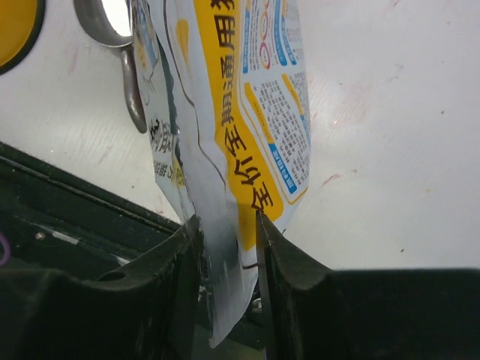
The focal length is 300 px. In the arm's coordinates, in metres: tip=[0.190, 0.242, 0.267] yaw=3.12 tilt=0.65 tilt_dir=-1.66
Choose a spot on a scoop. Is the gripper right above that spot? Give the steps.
Scoop: at (103, 19)
Where the gripper would land: (230, 220)
Offset right in the picture ≈ -0.143 m
Offset up in the picture ≈ 0.165 m
Picture right, in the arm's axes = (cos(yaw), sin(yaw)) = (cos(3.12), sin(3.12)) = (-1.000, 0.022)
Picture up, in the arm's axes = (-sin(yaw), cos(yaw)) = (-0.022, -1.000)
Move = offset right × picture right + offset up × picture up = -0.143 × (-1.000, 0.022) + 0.165 × (-0.022, -1.000) = (0.139, -0.168) m
Goal = tip + move = (0.190, 0.242) + (0.139, -0.168) = (0.329, 0.074) m
Distance to move = √(0.139² + (-0.168)²) = 0.218 m
Lined up (within 0.02 m)? 0.218 ≥ 0.02, so no
